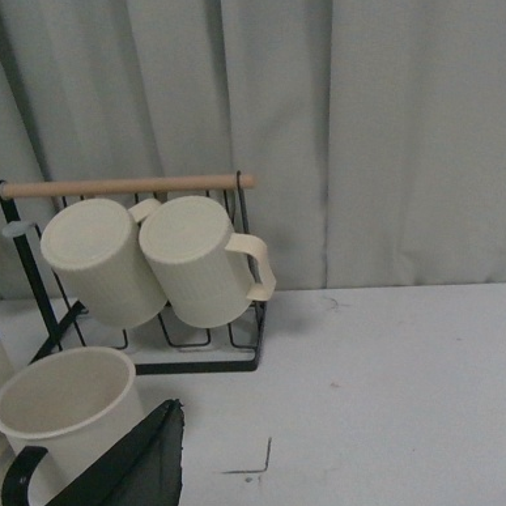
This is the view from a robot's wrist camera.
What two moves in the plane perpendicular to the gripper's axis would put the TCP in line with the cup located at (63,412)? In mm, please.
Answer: 222 mm to the left, 223 mm down
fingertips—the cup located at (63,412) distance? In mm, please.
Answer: 389 mm
